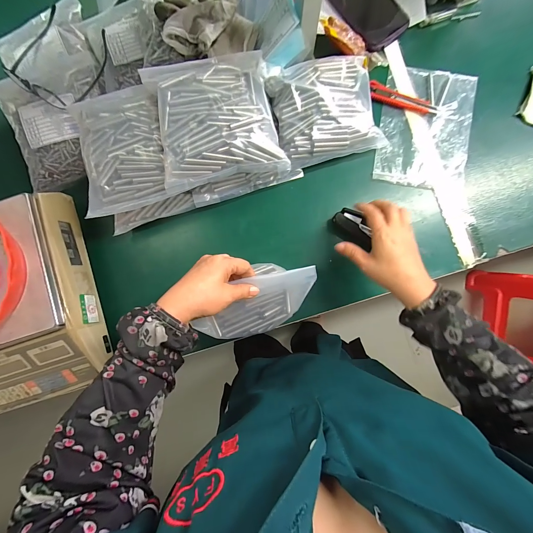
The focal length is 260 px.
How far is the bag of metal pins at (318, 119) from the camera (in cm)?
42.6
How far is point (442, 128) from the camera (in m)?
0.438
